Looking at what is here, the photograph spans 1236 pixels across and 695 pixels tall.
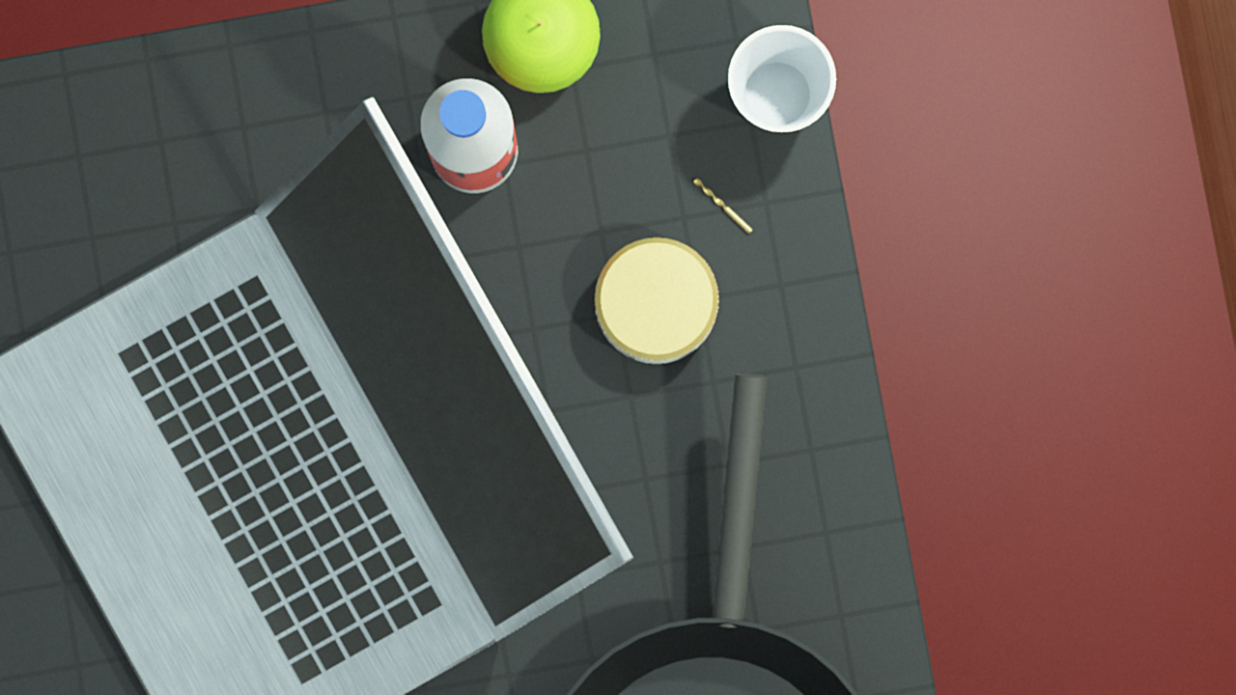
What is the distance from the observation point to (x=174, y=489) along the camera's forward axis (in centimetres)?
255.8

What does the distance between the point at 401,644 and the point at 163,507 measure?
7.48 inches

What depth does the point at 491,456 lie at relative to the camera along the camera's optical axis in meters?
2.45

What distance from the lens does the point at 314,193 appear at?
2495mm

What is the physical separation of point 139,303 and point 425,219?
277 mm

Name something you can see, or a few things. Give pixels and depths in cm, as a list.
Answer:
- bottle (469, 135): 241.5 cm
- cup (782, 78): 258.9 cm

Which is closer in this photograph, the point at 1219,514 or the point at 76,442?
the point at 76,442

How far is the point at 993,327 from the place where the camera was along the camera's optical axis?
3.18 metres

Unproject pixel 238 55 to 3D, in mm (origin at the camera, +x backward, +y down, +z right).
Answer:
(-2595, -205, -267)

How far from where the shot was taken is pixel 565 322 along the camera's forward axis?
2579 mm

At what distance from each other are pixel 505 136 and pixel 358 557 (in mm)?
318

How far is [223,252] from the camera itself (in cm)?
257.1

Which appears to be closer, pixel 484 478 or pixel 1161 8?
pixel 484 478

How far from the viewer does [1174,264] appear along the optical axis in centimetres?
318.7

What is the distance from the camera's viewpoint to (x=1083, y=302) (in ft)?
10.45

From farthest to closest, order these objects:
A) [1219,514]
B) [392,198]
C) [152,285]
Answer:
1. [1219,514]
2. [152,285]
3. [392,198]

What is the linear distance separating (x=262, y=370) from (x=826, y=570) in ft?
1.36

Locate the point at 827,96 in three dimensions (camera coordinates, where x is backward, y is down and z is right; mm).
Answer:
(-2520, -171, 142)
